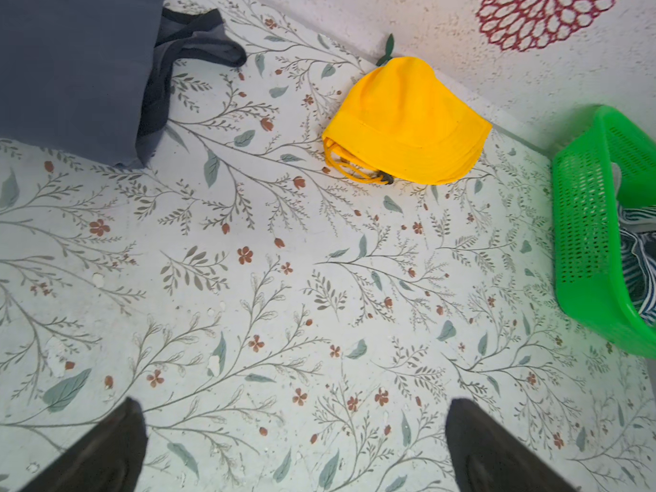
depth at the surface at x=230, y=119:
33.6 cm
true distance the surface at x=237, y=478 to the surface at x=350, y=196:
27.9 cm
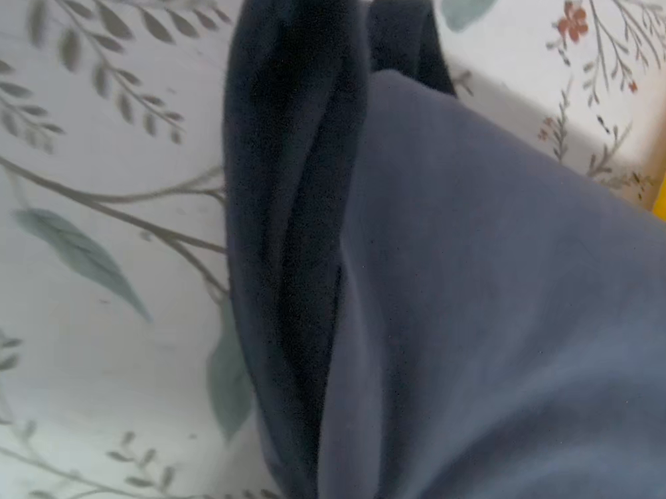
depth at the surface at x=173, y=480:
11.8 cm
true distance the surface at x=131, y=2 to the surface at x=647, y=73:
16.7 cm
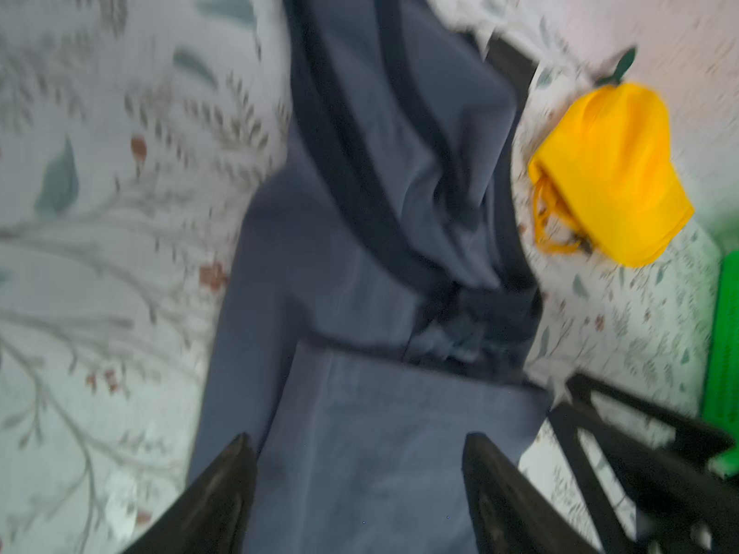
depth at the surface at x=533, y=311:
23.2 cm
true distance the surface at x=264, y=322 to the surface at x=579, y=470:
17.5 cm
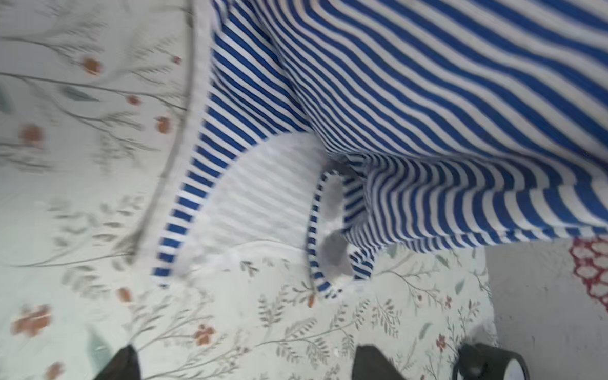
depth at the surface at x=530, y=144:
18.4 cm
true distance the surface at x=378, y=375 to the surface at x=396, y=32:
16.0 cm
